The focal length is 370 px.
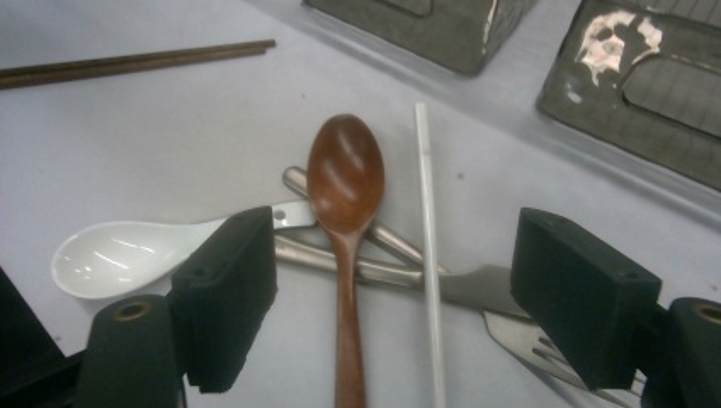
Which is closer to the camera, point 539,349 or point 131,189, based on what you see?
point 539,349

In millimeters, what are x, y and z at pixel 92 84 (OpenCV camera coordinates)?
(-196, -88, 269)

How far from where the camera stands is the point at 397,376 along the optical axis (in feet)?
0.55

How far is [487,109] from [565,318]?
0.17m

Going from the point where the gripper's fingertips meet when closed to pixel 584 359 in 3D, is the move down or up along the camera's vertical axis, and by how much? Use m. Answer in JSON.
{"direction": "down", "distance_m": 0.025}

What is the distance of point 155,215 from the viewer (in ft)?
0.71

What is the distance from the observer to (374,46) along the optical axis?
0.25 meters

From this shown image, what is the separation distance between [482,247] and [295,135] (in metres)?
0.13

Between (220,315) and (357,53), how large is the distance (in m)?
0.23

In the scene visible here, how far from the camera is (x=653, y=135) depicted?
0.18 metres

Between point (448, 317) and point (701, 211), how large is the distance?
0.14 metres

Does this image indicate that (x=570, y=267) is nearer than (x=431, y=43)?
Yes

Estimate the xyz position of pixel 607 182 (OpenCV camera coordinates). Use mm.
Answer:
(132, -11, 195)

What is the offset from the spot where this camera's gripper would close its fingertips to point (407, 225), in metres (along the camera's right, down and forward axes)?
(0.016, 0.005, 0.085)

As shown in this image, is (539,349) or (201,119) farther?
(201,119)

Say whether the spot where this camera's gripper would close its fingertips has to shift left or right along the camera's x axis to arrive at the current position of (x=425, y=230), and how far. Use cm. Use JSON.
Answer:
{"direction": "right", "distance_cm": 2.4}

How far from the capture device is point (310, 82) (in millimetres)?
247

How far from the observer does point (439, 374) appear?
0.537 ft

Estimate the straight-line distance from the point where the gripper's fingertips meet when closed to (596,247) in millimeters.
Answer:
54

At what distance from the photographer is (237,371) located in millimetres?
74

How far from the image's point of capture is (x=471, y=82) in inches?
9.17

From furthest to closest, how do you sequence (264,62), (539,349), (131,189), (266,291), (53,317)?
(264,62) > (131,189) > (53,317) > (539,349) > (266,291)

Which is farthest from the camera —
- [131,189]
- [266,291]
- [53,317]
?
[131,189]

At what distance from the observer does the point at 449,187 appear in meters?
0.20

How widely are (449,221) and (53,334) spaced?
217 mm

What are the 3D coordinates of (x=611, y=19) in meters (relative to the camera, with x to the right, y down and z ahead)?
(0.104, -0.077, 0.152)

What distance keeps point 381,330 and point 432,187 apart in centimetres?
8.0
